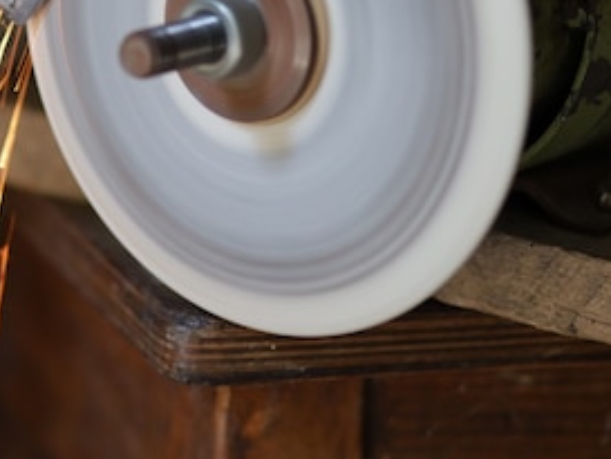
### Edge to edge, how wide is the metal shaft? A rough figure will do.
About 14 millimetres.

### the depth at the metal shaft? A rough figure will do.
About 799 millimetres.

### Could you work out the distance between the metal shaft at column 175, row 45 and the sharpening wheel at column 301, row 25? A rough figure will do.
About 38 millimetres.

